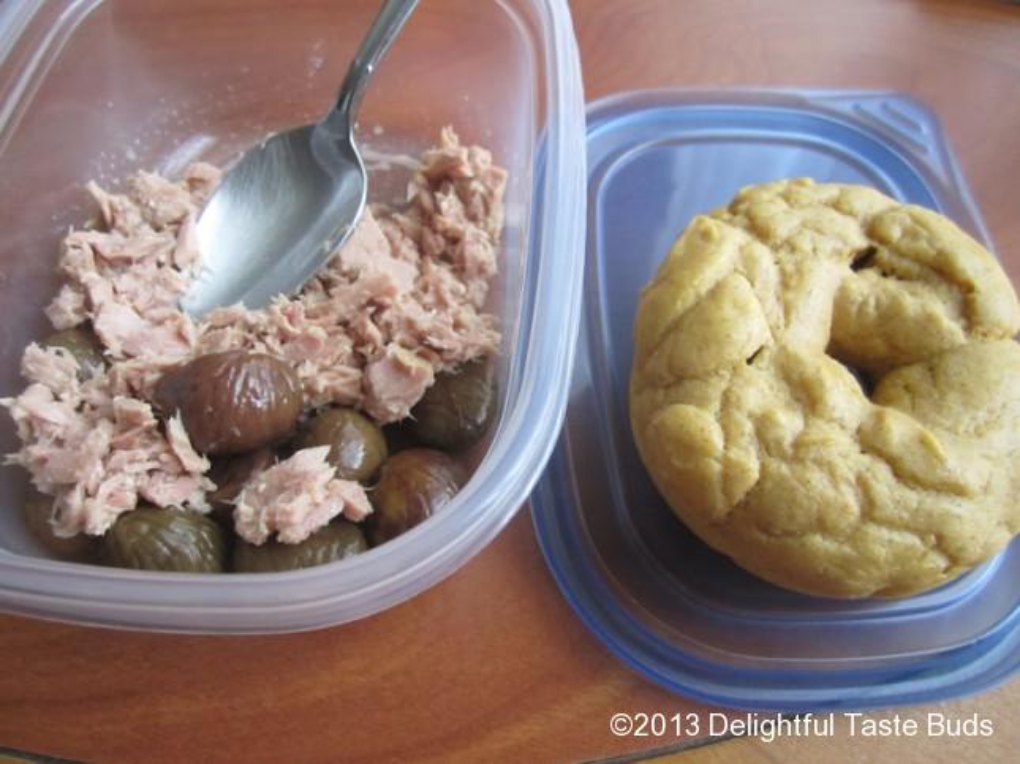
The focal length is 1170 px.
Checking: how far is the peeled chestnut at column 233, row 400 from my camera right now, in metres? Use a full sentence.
The peeled chestnut at column 233, row 400 appears at a camera distance of 0.23 metres.

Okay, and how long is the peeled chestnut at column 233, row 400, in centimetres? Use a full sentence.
In real life, the peeled chestnut at column 233, row 400 is about 3 centimetres long.

